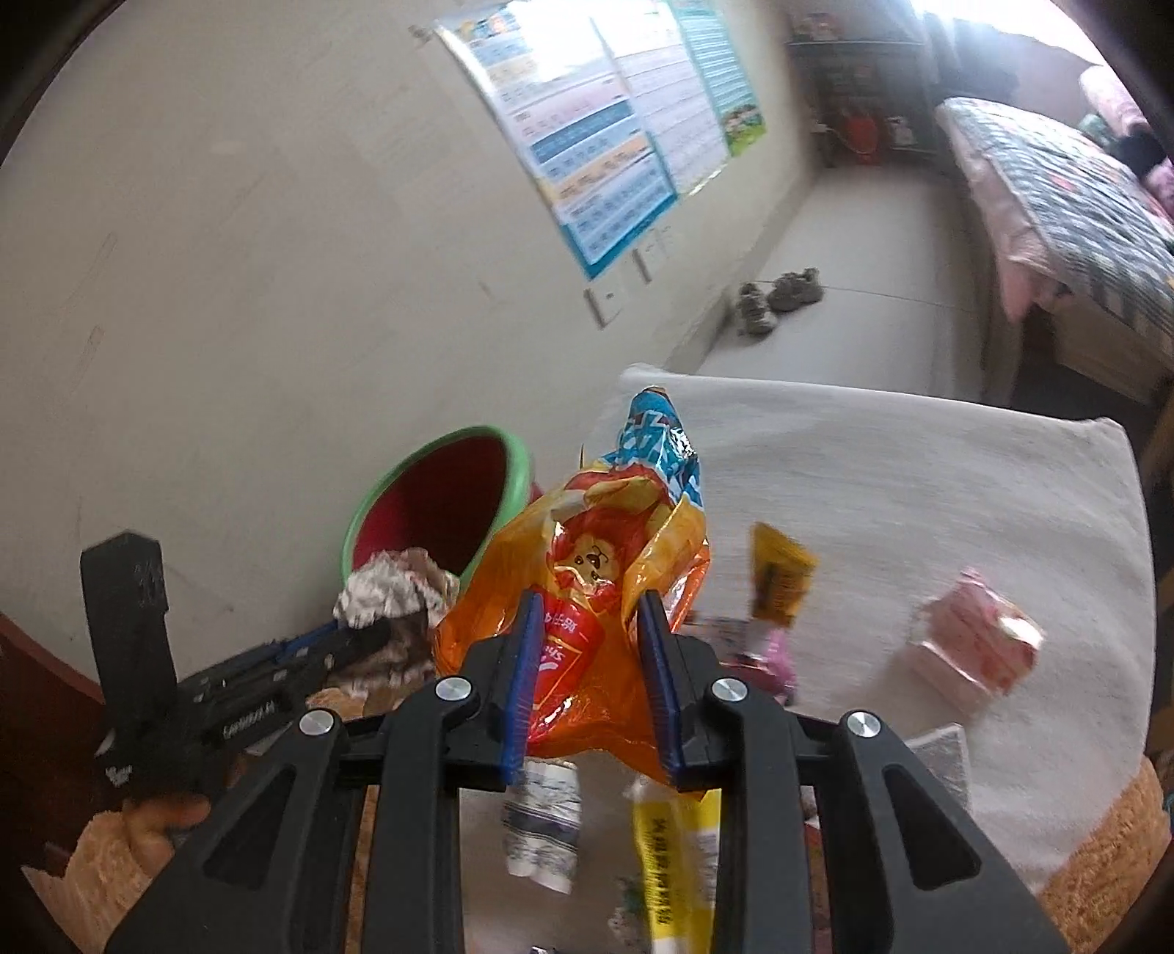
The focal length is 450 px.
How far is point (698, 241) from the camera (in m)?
1.003
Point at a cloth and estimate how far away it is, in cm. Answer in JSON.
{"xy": [902, 492], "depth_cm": 26.8}
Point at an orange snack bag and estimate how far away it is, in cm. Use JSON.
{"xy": [621, 531], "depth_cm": 13.4}
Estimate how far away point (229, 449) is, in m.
0.420
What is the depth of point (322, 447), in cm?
51.9
